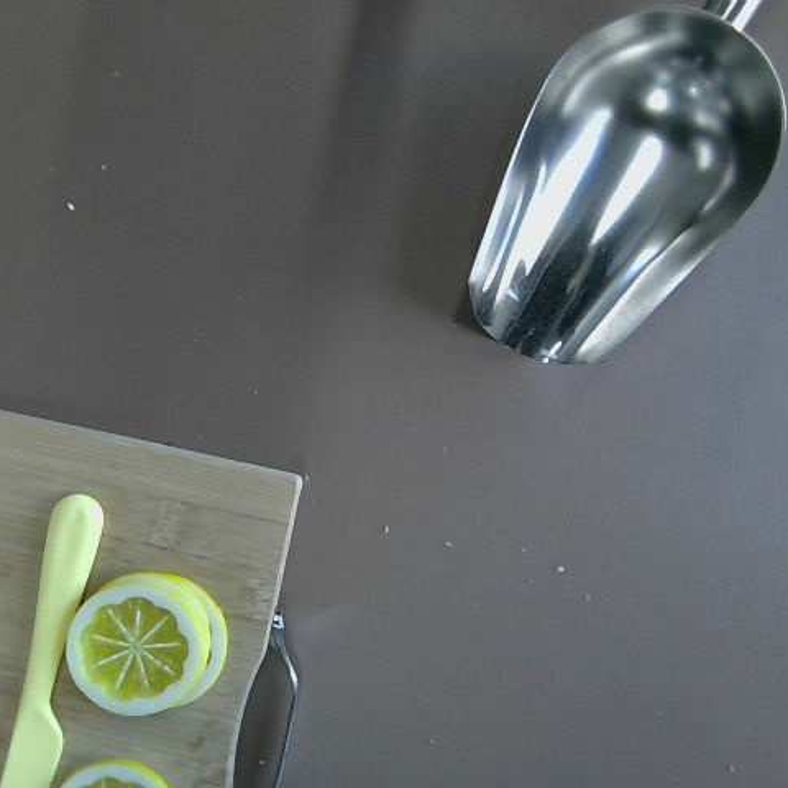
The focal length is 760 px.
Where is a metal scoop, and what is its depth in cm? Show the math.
Pixel: (654, 132)
Endpoints: (528, 120), (733, 223)
Apparent size = √((733 − 528)² + (223 − 120)²) = 229 px
True size ≈ 9.3 cm
Distance = focal length × true size / apparent size = 760 × 9.3 / 229 = 30.9 cm
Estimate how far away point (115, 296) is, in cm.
34.6
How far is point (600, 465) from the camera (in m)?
0.343
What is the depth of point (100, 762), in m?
0.331
